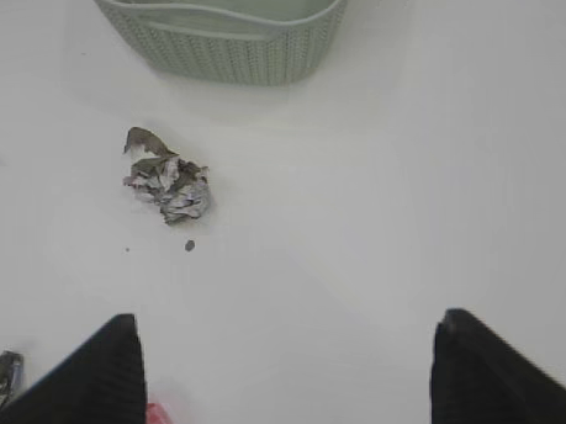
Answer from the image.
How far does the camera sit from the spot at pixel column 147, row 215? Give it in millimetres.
375 mm

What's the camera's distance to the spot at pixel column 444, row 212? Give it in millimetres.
371 mm

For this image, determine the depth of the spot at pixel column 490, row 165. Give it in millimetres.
379 mm

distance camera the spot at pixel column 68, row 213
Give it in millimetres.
376 mm

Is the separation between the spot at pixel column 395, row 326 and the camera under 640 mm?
yep

